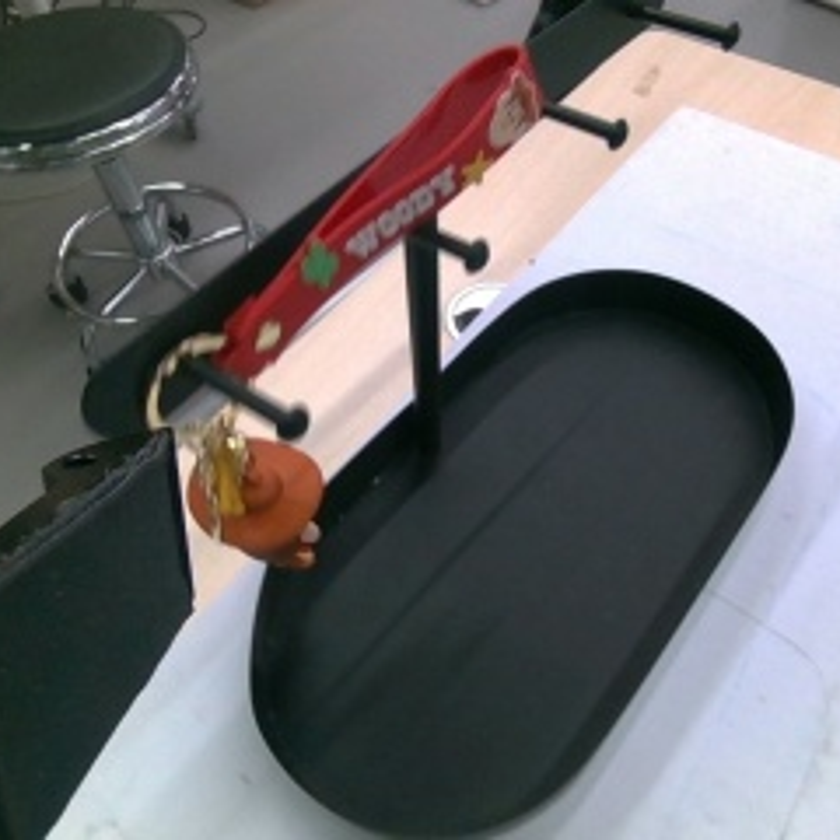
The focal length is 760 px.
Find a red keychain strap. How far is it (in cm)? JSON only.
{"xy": [481, 113], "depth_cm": 20.9}
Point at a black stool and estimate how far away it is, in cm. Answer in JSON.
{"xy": [78, 78], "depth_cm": 96.6}
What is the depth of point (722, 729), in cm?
30.2
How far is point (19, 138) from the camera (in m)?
0.894
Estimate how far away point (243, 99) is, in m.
1.652
